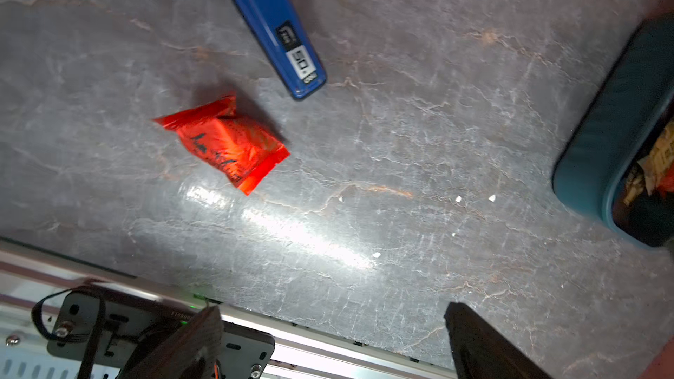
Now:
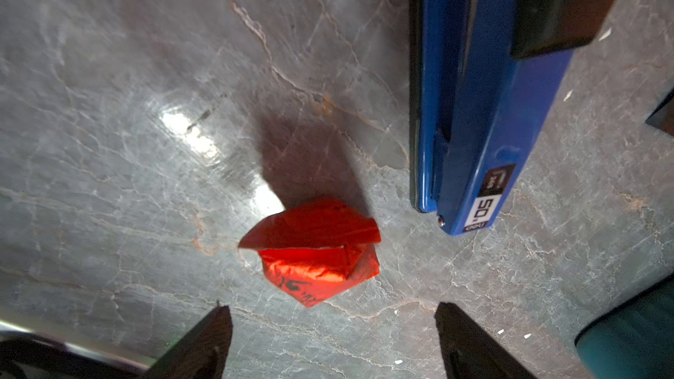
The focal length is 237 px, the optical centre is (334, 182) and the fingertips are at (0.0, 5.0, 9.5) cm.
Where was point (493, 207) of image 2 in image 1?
[309, 58]
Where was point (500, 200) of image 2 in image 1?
[307, 50]
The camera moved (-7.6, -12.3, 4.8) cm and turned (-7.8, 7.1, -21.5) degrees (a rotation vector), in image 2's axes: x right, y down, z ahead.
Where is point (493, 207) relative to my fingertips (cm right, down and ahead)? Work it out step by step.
Match in image 1: (309, 58)
Lens distortion: small
With the camera's turn undone = (309, 58) rotated by (7.8, -7.1, 21.5) degrees = (335, 6)
Parallax in y = 6 - 207 = -201 px
Pixels from centre = 6 - 182 = -176 px
Depth = (focal length · move down - pixels from centre · move ahead) / parallax = (237 · (-12.3) - (-176) · 4.8) / (-201) = (-2915.1 - (-844.8)) / (-201) = -2070.3 / (-201) = 10.3 cm
Right of the camera = (x - centre x) · depth / focal length = (493 - 334) · 10.3 / 237 = 6.9 cm
Down from the camera = (y - centre y) · depth / focal length = (207 - 182) · 10.3 / 237 = 1.1 cm
Offset = (right, down, depth) - fingertips = (6.9, 1.1, 10.3) - (0.0, 5.0, 9.5) = (6.9, -3.9, 0.8) cm
Between the fingers? no
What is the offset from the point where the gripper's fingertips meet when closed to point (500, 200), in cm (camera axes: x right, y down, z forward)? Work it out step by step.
Match in image 1: (307, 50)
Lens distortion: small
With the camera's turn undone = (307, 50) rotated by (7.8, -7.1, 21.5) degrees = (336, -3)
Parallax in y = -3 - 200 = -203 px
Pixels from centre = -3 - 182 = -185 px
Depth = (focal length · move down - pixels from centre · move ahead) / parallax = (237 · (-12.3) - (-185) · 4.8) / (-203) = (-2915.1 - (-888)) / (-203) = -2027.1 / (-203) = 10.0 cm
Right of the camera = (x - centre x) · depth / focal length = (500 - 334) · 10.0 / 237 = 7.0 cm
Down from the camera = (y - centre y) · depth / focal length = (200 - 182) · 10.0 / 237 = 0.8 cm
Offset = (right, down, depth) - fingertips = (7.0, 0.8, 10.0) - (0.0, 5.0, 9.5) = (7.0, -4.2, 0.5) cm
Between the fingers? no
